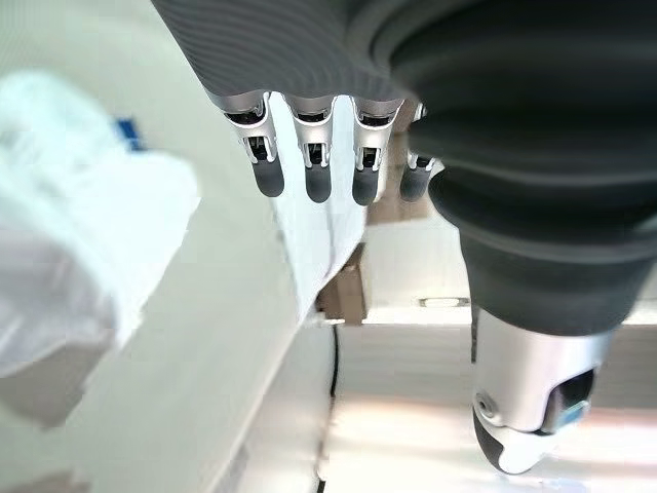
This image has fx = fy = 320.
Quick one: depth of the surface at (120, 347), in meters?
Its depth is about 0.318 m.

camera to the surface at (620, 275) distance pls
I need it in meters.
Maybe 0.059 m.

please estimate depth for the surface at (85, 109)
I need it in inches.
Estimated at 11.1 in.

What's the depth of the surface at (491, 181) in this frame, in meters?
The camera is 0.061 m from the surface at (491, 181).

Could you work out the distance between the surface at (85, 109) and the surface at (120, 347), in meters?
Roughly 0.221 m.

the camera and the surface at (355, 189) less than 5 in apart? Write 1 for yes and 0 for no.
0

